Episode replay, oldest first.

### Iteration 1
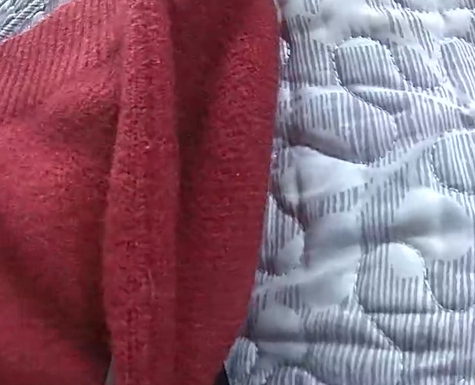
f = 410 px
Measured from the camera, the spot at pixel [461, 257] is 9 cm away.
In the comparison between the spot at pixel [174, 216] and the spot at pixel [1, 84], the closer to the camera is the spot at pixel [174, 216].
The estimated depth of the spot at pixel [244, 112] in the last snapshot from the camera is 11 cm.

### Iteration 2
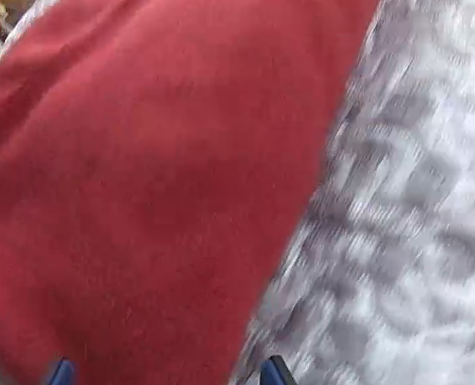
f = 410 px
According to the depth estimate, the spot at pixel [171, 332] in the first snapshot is 9 cm from the camera.

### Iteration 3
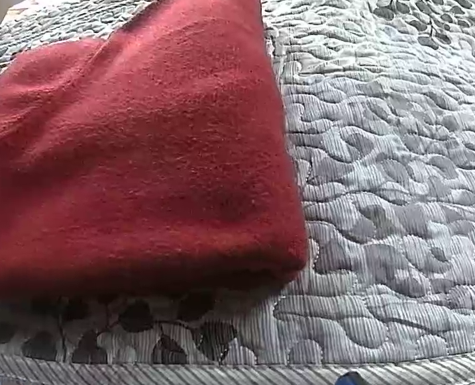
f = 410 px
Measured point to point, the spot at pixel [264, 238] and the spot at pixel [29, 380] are 17 cm apart.
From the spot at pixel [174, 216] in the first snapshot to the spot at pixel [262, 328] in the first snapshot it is 4 cm.
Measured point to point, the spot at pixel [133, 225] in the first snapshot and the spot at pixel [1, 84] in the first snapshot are 14 cm apart.
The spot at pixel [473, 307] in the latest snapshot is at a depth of 19 cm.
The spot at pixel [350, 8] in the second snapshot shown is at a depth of 18 cm.
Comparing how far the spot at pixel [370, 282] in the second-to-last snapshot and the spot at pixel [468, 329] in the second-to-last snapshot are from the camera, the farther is the spot at pixel [370, 282] in the second-to-last snapshot.
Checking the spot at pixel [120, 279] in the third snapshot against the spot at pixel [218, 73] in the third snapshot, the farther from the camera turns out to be the spot at pixel [218, 73] in the third snapshot.
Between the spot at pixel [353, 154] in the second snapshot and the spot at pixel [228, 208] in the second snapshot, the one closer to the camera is the spot at pixel [228, 208] in the second snapshot.
